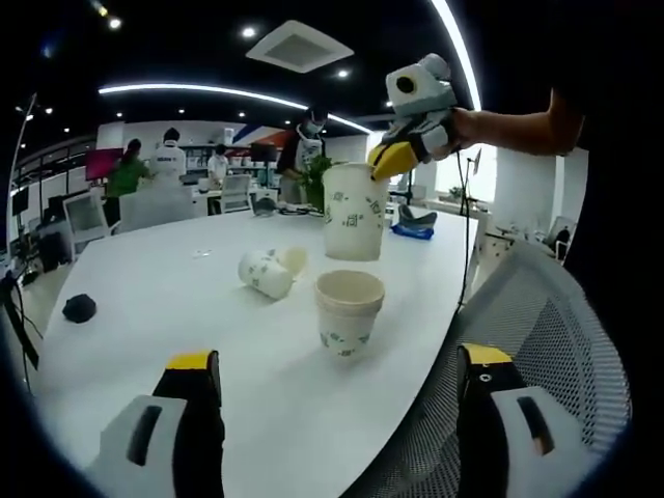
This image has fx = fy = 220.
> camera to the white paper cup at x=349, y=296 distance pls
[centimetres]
24.4 cm
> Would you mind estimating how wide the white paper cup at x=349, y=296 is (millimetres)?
57 mm
